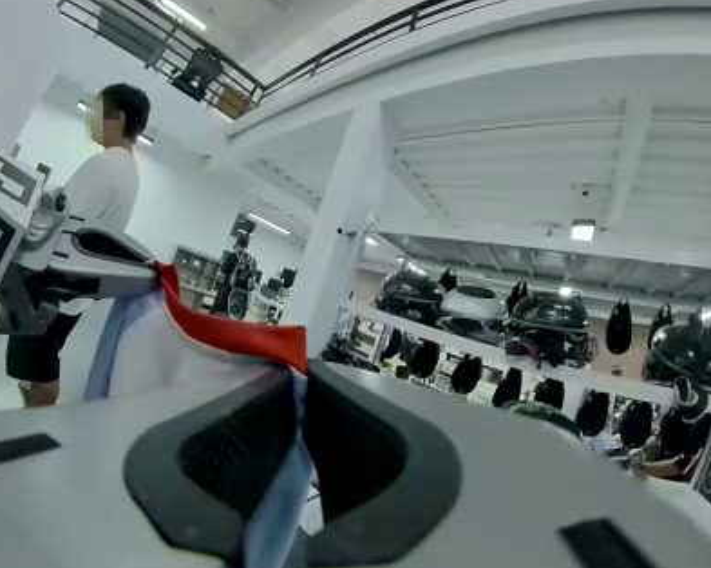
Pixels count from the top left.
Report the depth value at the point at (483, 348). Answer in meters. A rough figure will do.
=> The point at (483, 348) sits about 0.99 m away.
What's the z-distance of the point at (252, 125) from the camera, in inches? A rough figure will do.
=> It's 100 in away.
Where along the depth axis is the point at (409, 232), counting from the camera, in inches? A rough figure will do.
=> The point at (409, 232) sits about 50 in away.
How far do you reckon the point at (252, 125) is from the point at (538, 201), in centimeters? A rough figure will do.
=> roughly 315 cm
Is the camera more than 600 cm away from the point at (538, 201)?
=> no
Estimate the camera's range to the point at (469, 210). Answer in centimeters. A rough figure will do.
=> 314 cm or so.
